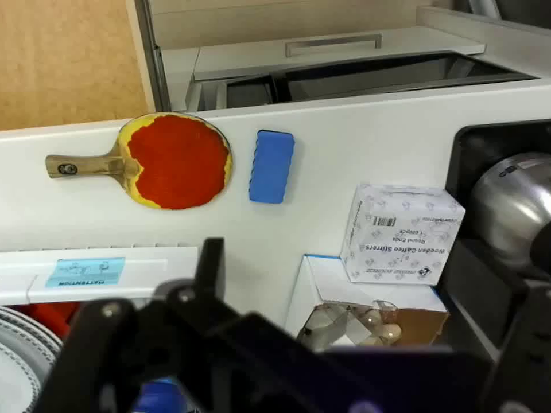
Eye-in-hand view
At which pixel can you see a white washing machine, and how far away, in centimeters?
Not visible.

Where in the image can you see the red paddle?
(177,163)

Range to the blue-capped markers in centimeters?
Not visible.

